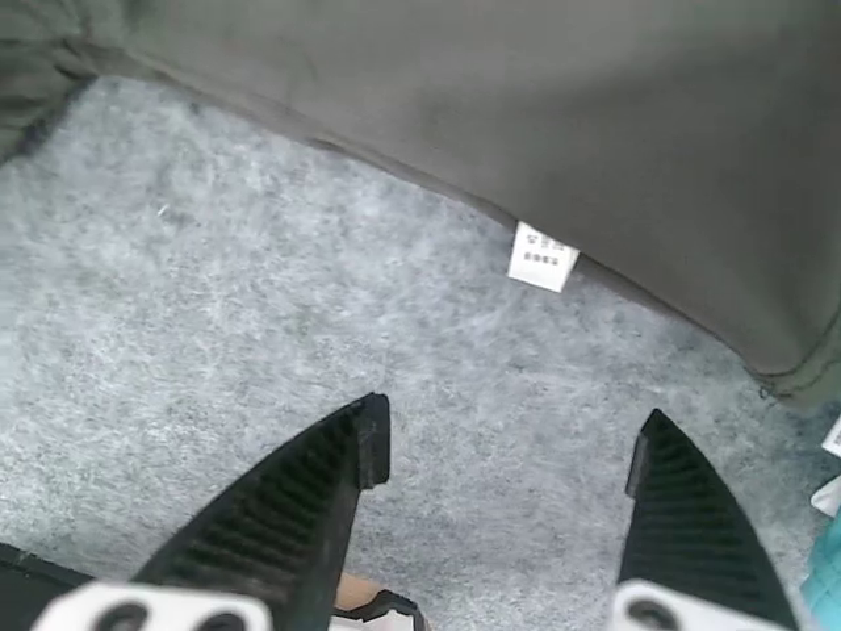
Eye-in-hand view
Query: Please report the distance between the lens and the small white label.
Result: 6.0 inches
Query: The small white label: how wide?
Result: 0.6 inches
